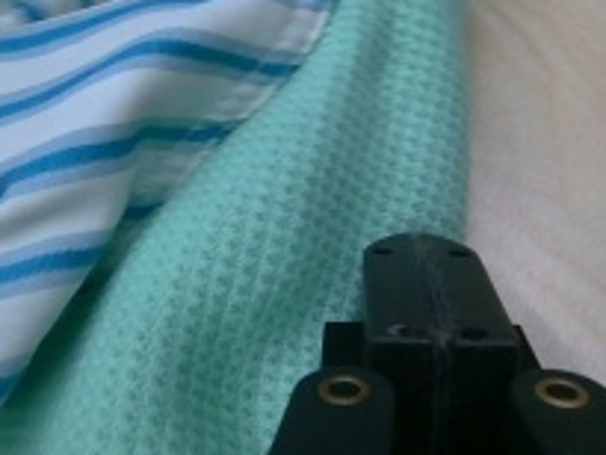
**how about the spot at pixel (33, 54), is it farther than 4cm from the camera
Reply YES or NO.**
YES

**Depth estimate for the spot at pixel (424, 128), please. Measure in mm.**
108mm

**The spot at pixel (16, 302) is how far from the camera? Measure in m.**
0.090m

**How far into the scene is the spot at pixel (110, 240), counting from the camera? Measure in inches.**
3.8in

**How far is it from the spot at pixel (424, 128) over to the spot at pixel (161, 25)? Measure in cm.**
4.5cm

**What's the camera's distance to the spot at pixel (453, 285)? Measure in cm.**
8.2cm

